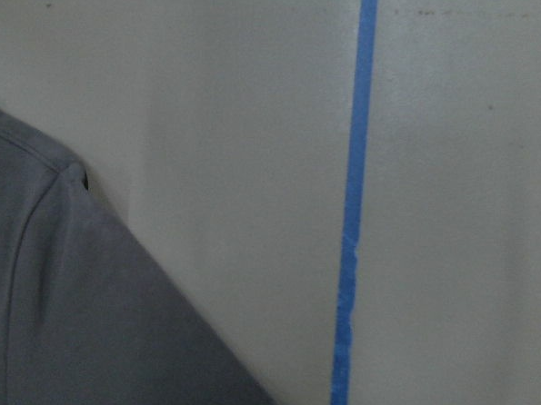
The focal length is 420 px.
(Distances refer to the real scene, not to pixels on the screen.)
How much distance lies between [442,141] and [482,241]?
2.42 inches

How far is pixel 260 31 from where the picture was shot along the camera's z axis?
0.26 metres

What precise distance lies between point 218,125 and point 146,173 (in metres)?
0.05

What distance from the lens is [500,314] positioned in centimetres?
23.3

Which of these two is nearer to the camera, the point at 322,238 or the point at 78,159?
the point at 322,238

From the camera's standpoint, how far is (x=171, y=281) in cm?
25.6

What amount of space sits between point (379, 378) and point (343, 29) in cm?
20.8

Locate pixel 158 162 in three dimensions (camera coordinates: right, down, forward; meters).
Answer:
(-0.070, -0.025, 0.264)

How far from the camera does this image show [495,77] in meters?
0.25

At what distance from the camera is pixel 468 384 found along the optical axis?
0.760 ft

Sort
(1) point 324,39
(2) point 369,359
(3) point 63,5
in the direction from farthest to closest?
1. (3) point 63,5
2. (1) point 324,39
3. (2) point 369,359

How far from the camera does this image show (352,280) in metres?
0.24

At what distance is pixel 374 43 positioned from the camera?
0.26 metres

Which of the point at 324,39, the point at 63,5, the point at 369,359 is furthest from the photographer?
the point at 63,5

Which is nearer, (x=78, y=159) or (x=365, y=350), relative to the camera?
(x=365, y=350)

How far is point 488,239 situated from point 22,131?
295 mm

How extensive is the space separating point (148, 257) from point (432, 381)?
0.18m

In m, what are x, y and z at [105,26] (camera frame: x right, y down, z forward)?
(-0.109, -0.116, 0.277)

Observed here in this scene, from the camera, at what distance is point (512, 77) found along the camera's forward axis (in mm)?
245

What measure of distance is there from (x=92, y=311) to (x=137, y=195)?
0.252 feet

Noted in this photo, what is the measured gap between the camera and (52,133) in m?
0.27

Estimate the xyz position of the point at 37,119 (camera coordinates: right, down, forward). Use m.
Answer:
(-0.153, -0.055, 0.276)
